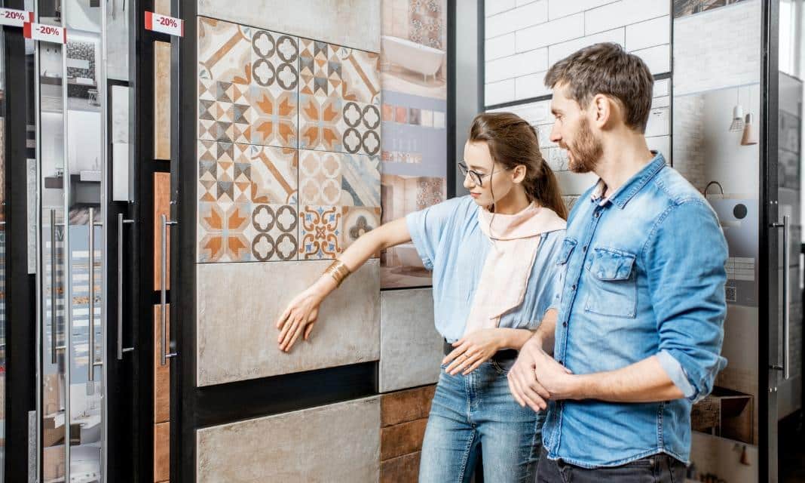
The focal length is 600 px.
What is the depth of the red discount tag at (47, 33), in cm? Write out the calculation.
Opposite edges: (23, 29), (66, 36)
Physical span ≈ 13.1 cm
Span in pixels = √((66 - 23)² + (36 - 29)²) = 44 px
Depth = focal length × physical span / span in pixels = 600 × 13.1 / 44 = 178.6 cm
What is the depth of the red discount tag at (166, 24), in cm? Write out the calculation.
Opposite edges: (144, 19), (183, 29)
Physical span ≈ 12.1 cm
Span in pixels = √((183 - 144)² + (29 - 19)²) = 40 px
Depth = focal length × physical span / span in pixels = 600 × 12.1 / 40 = 181.5 cm
